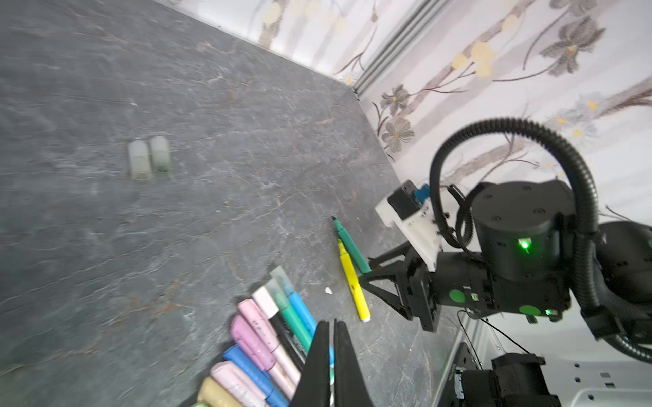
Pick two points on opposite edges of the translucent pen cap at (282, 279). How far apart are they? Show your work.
Real size ~ 3.6 cm
Edge pixels: (274, 268), (292, 293)
Apparent size = sqrt((292 - 274)**2 + (293 - 268)**2) = 31 px
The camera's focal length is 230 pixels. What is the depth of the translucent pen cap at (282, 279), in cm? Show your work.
Distance = focal length * real size / apparent size = 230 * 3.6 / 31 = 26.7 cm
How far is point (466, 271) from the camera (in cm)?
24.6
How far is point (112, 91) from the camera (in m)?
0.25
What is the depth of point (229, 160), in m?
0.31
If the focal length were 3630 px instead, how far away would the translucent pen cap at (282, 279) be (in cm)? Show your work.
Distance = focal length * real size / apparent size = 3630 * 3.6 / 31 = 421.5 cm
